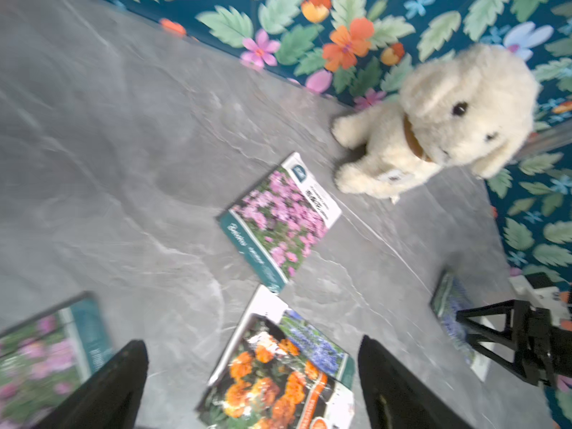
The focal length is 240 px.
From the camera's viewpoint, the closer of the spot at (248,93) and the spot at (499,267) is the spot at (248,93).
Seen from the camera, the spot at (343,155) lies at a depth of 0.442 metres.
As far as I can tell, the spot at (2,65) is 0.207 metres from the camera.
In camera coordinates, the spot at (400,327) has a depth of 0.401 metres.
